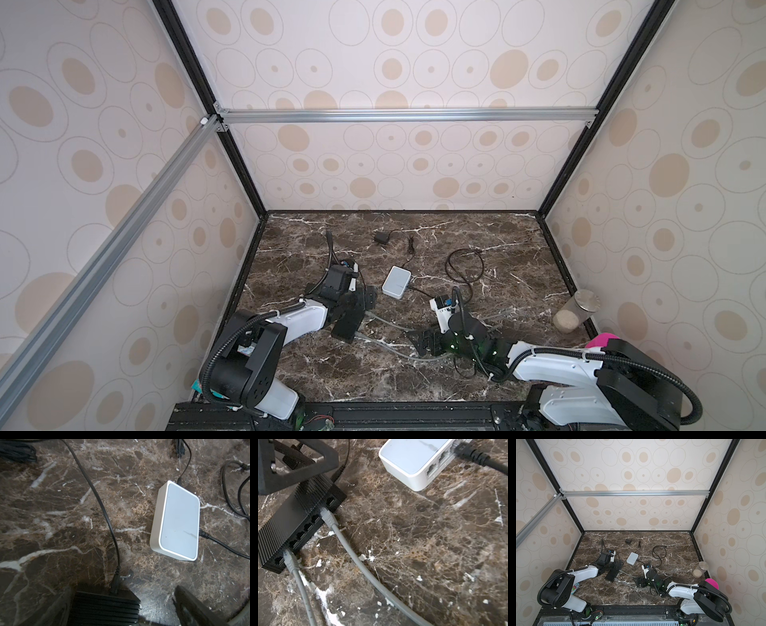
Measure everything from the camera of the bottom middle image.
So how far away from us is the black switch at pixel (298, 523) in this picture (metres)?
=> 0.234 metres.
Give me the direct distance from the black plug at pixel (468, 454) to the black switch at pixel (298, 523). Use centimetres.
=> 20.1 centimetres.
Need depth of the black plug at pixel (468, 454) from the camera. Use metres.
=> 0.165 metres.
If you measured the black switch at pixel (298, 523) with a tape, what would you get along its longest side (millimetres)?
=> 141 millimetres.
